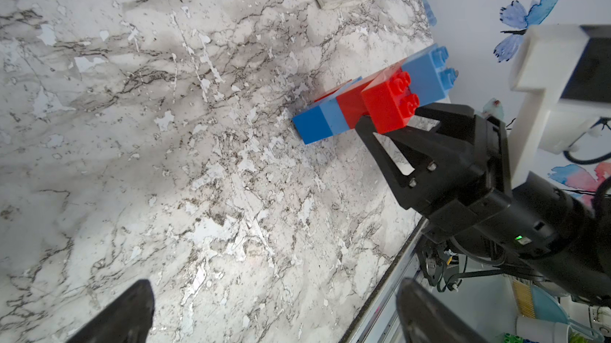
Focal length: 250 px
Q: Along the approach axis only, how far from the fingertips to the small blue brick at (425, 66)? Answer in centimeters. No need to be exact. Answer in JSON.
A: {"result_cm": 11}
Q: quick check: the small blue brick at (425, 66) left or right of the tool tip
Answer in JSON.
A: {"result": "right"}
